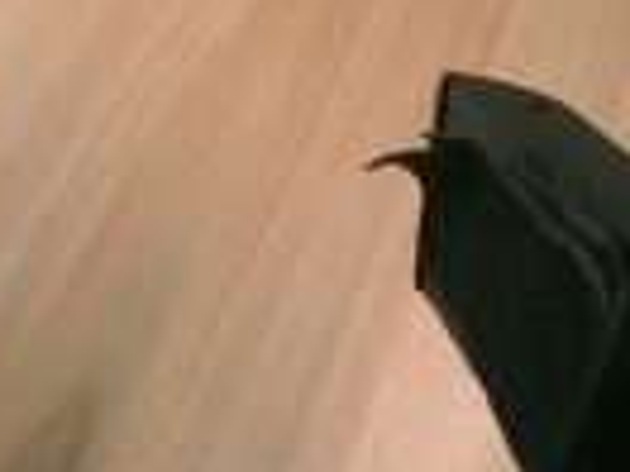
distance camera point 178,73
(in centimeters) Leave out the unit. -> 19.8
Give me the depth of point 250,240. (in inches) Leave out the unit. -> 7.3
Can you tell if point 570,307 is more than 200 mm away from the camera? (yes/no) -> no
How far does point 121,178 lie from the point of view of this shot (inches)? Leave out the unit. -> 7.3
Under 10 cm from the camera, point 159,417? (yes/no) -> no
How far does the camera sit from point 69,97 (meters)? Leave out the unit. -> 0.189
